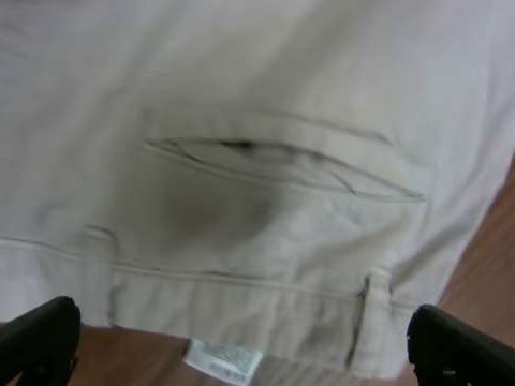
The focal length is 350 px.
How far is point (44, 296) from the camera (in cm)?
16.6
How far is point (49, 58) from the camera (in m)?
0.16
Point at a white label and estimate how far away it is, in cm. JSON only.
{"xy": [227, 362], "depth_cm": 18.3}
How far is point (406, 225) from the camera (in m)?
0.19
